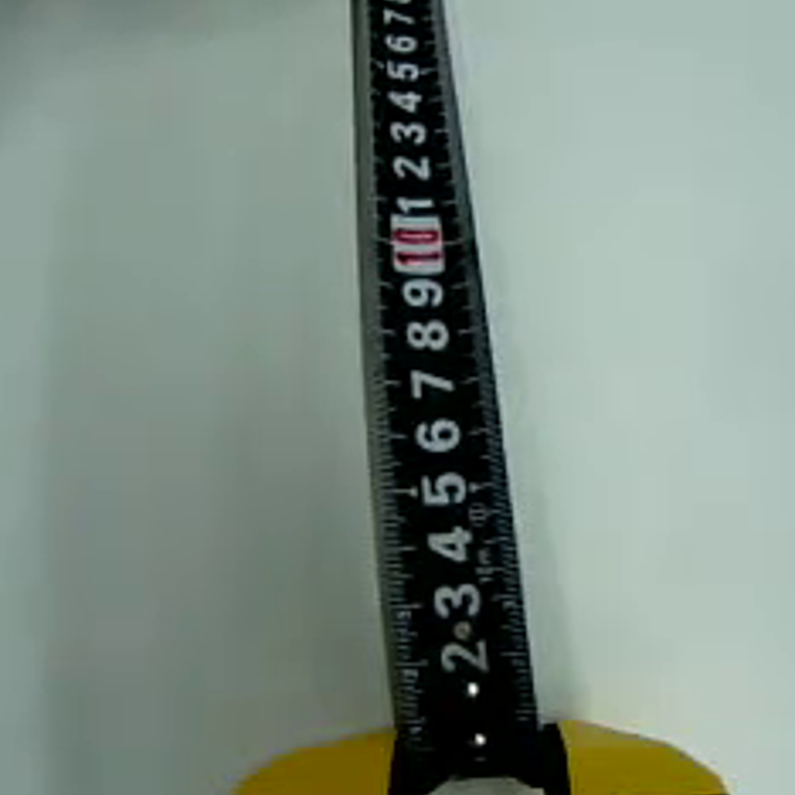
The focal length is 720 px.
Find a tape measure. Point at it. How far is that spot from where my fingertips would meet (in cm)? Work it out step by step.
Where the fingertips would meet: at (508, 718), depth ≈ 12.5 cm
Tape measure: at (450, 569), depth ≈ 11.2 cm
Forward = object depth − fingertip depth = 11.2 − 12.5 = -1.3 cm
Right of the fingertips ≈ -1.0 cm
Down from the fingertips ≈ -3.3 cm
Straight-line distance = √(forward² + right² + down²) = √((-1.3)² + (-1.0)² + (-3.3)²) = 3.7 cm
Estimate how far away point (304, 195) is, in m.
0.156
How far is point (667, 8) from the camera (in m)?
0.171
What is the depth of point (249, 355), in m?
0.145
